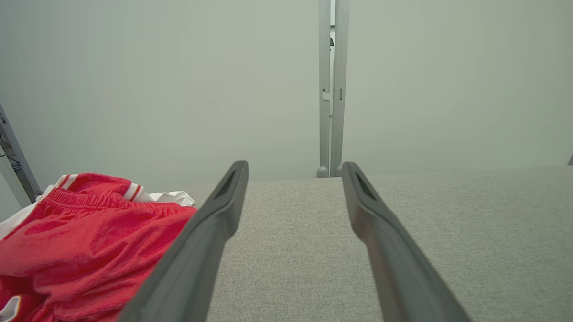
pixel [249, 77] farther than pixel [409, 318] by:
629mm.
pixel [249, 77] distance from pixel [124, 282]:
592mm.
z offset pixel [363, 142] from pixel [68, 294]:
584mm.
